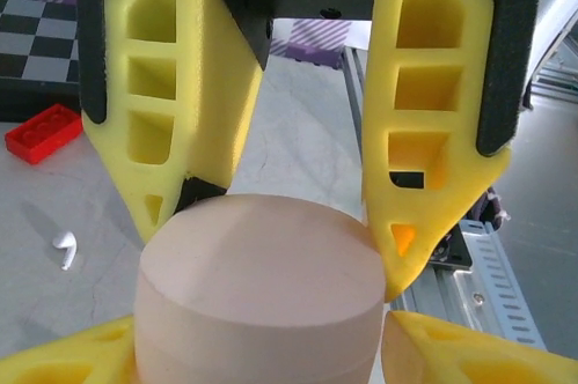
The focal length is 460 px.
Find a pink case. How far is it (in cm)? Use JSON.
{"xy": [261, 315], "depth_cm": 6.3}
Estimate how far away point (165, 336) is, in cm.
6.5
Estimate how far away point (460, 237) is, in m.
0.466
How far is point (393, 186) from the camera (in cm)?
8.2
